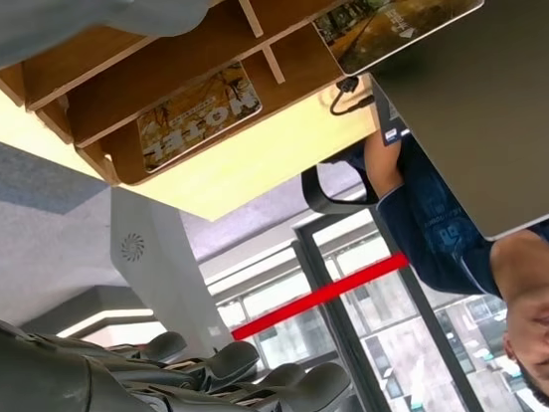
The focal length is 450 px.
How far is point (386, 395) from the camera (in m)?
3.424
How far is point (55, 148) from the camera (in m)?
0.410
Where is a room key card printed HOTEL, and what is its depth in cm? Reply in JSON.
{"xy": [216, 103], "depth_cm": 18.8}
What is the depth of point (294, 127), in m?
0.565
